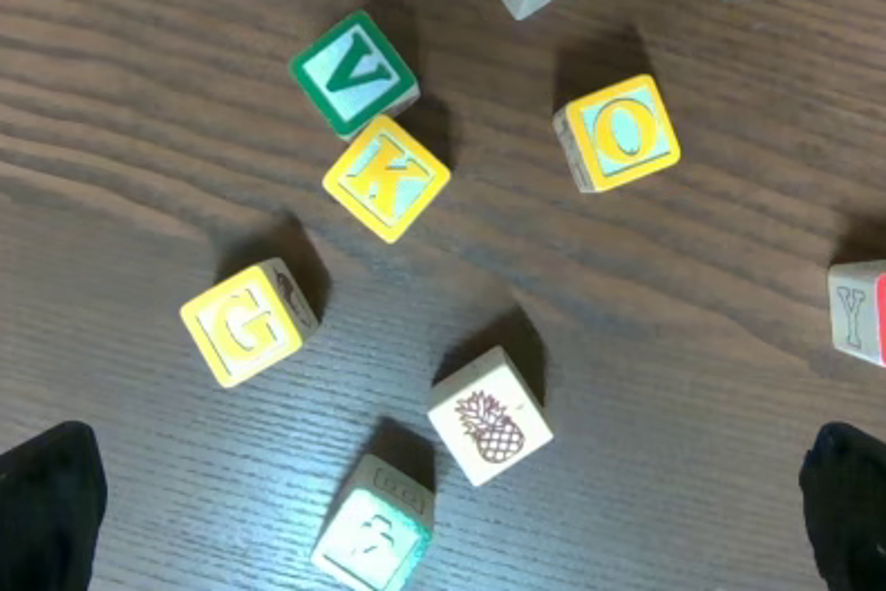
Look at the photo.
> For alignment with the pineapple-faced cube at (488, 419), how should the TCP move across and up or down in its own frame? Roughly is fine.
Move the gripper 1 cm to the right and 9 cm down.
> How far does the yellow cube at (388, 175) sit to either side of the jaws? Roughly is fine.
Roughly 2 cm to the left.
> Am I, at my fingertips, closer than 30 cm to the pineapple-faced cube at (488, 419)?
Yes
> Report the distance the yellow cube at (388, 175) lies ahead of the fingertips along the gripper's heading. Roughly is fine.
Approximately 14 cm.
